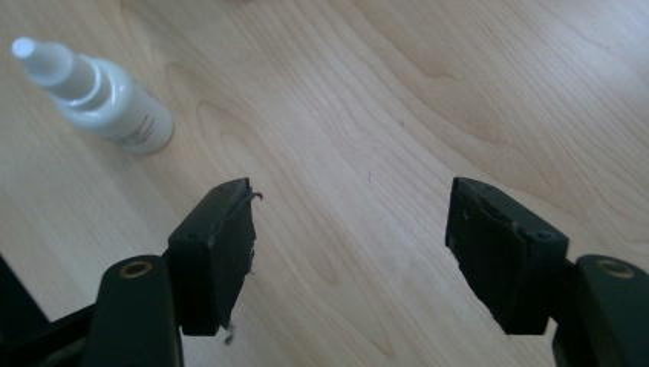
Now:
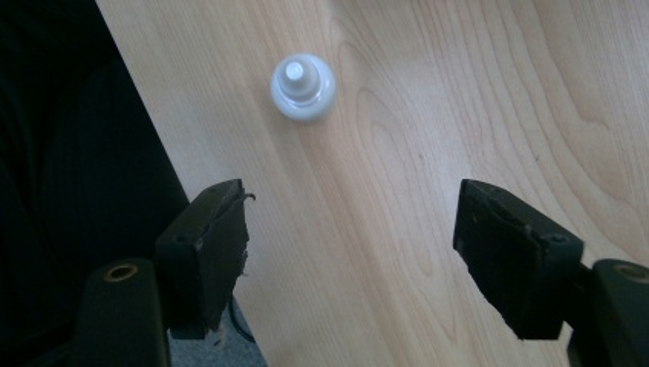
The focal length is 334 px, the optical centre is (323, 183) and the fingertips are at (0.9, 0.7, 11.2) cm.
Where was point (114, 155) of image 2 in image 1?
out of view
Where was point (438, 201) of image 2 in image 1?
[318, 197]
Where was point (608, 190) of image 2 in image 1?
[482, 136]
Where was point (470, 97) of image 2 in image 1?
[314, 82]
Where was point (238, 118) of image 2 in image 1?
[68, 168]
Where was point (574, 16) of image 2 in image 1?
out of view
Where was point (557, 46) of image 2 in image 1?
[378, 20]
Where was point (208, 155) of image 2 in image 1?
[39, 218]
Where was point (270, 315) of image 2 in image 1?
out of view
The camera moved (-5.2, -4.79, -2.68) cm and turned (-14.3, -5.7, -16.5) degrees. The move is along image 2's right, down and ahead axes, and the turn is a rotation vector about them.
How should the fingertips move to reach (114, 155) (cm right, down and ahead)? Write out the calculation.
Same point in image 1: out of view, so can't triangulate
Depth: about 28.3 cm
Right of the camera: about -18.0 cm
Down from the camera: about -2.4 cm
From the fingertips = (right, down, depth) - fingertips = (-18.0, -2.4, 28.3) - (0.9, 0.7, 11.2) = (-18.9, -3.1, 17.1) cm
Is that point where the fingertips would close? no
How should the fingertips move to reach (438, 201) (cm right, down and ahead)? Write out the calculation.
Same point in image 1: (318, 197)
Lens distortion: small
Without the rotation = (318, 197) rotated by (14.3, 5.7, 16.5) degrees = (360, 116)
Shift in y = 116 - 201 = -85 px
Pixels from centre = 116 - 183 = -67 px
Depth = (focal length * move down - pixels from centre * move ahead) / shift = (334 * (-4.79) - (-67) * (-2.68)) / (-85) = (-1599.86 - 179.56) / (-85) = -1779.42 / (-85) = 20.9 cm
Right of the camera = (x - centre x) * depth / focal length = (438 - 323) * 20.9 / 334 = 7.2 cm
Down from the camera = (y - centre y) * depth / focal length = (201 - 183) * 20.9 / 334 = 1.1 cm
From the fingertips = (right, down, depth) - fingertips = (7.2, 1.1, 20.9) - (0.9, 0.7, 11.2) = (6.3, 0.4, 9.7) cm
Is that point where the fingertips would close? no
